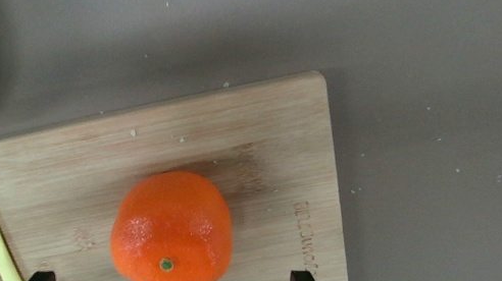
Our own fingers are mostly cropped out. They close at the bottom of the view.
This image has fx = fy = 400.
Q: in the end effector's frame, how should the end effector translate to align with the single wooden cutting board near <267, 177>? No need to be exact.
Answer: Right by 56 millimeters, then up by 22 millimeters
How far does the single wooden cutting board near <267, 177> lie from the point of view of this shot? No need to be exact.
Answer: Around 262 millimeters
